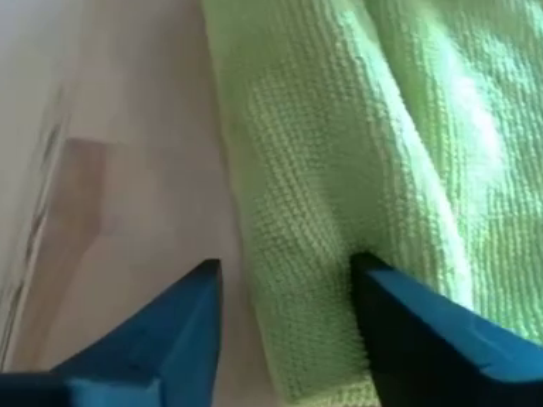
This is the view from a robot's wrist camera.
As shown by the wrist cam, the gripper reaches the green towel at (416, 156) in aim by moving up.
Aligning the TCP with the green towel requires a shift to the right.
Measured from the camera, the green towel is 10 cm away.
